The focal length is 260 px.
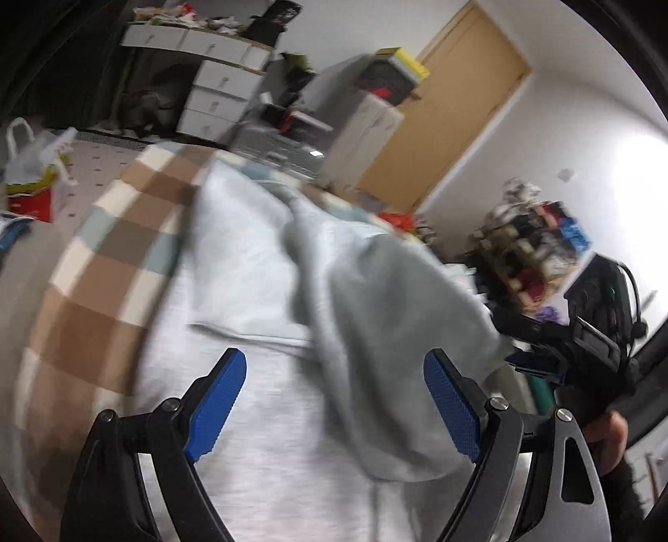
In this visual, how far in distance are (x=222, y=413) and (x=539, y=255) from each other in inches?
55.93

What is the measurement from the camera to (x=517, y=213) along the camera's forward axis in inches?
44.49

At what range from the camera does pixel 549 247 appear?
94.9 centimetres

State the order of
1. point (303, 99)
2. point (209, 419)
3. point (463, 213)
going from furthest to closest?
point (463, 213)
point (303, 99)
point (209, 419)

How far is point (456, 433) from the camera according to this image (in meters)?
0.070

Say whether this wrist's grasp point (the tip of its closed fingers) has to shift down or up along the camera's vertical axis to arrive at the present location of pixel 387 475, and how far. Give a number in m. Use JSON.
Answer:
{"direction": "down", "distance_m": 0.100}

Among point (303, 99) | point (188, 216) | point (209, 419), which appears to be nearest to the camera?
point (209, 419)

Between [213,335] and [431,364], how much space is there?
136mm

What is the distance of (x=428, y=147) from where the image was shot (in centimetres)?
171.4

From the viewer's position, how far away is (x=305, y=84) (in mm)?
1123

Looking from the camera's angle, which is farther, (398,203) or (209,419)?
(398,203)

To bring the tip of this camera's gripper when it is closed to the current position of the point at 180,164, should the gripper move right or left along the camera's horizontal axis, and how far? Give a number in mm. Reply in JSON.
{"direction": "left", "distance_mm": 201}

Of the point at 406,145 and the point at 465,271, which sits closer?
the point at 465,271

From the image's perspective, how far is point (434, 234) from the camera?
6.098 feet

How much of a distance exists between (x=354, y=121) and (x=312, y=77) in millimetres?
412

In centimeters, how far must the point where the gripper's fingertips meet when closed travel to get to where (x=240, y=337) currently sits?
7.3

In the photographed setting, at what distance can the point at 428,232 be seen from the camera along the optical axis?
5.914 feet

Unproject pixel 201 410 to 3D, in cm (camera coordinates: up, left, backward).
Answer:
(-3.9, 4.1, -6.6)

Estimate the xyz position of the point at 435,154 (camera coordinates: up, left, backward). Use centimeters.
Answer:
(105.1, -80.9, -176.3)

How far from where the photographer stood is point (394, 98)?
1119mm

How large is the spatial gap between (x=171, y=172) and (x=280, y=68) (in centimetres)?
136.3

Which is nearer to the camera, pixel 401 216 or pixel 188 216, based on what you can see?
pixel 188 216

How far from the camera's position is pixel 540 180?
3.971 feet

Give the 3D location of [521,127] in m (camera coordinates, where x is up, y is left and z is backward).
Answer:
(1.246, -1.477, -1.342)

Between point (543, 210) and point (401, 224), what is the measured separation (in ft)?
3.178

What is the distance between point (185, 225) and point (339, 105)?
1.473 meters

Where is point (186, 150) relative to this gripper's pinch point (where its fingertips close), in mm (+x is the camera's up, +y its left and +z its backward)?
(229, 214, -159)
